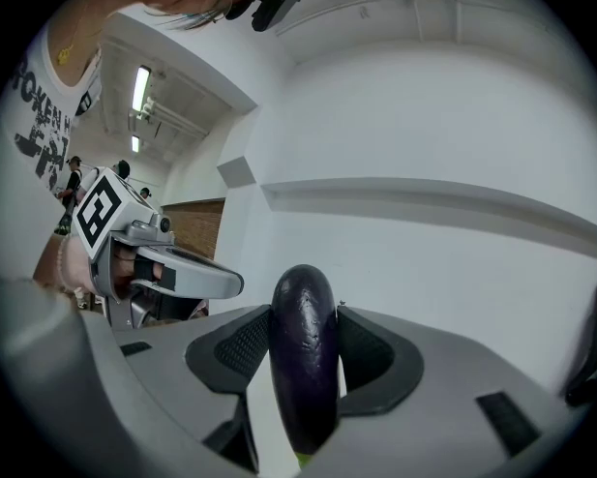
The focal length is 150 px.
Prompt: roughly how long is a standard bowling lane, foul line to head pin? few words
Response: About 60 feet (18.3 m).

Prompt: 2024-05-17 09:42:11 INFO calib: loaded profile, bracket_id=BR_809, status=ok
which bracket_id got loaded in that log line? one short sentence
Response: The bracket_id loaded was BR_809.

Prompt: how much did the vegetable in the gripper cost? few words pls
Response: Can't tell from a photo.

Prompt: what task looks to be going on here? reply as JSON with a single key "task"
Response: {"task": "holding an eggplant with a gripper"}

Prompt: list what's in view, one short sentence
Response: An eggplant between gripper jaws, a second handheld device with a black and white marker, a person in a white printed top, people in the background, white walls and ceiling lights.

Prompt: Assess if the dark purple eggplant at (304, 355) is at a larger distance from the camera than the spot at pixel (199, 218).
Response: No.

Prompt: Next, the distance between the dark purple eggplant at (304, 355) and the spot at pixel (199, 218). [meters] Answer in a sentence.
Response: The straight-line distance between the dark purple eggplant at (304, 355) and the spot at pixel (199, 218) is 2.550 meters.

